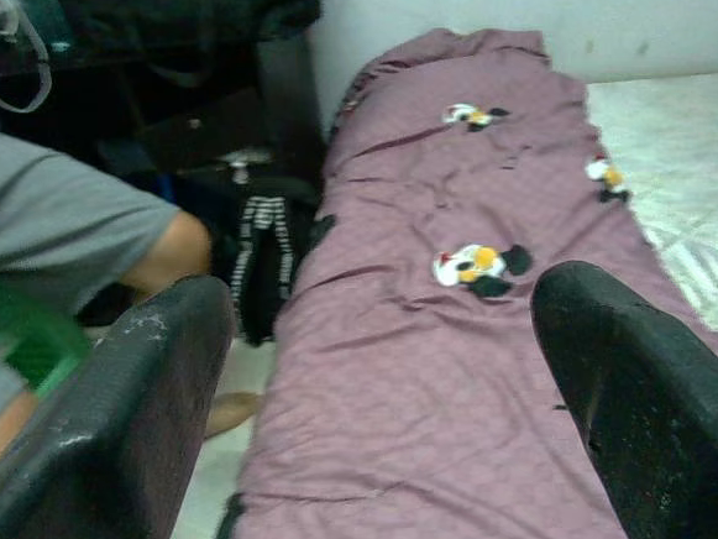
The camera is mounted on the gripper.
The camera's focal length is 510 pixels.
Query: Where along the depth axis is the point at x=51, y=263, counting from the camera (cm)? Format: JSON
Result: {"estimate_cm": 68.3}
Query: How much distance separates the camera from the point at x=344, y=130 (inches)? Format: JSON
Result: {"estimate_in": 43.0}
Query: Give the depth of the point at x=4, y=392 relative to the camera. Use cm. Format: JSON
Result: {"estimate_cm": 49.3}
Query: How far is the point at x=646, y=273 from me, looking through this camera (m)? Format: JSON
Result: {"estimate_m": 0.606}
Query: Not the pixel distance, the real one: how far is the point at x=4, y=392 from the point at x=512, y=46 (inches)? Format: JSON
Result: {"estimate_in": 45.1}
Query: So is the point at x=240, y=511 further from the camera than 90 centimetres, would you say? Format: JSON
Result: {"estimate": false}
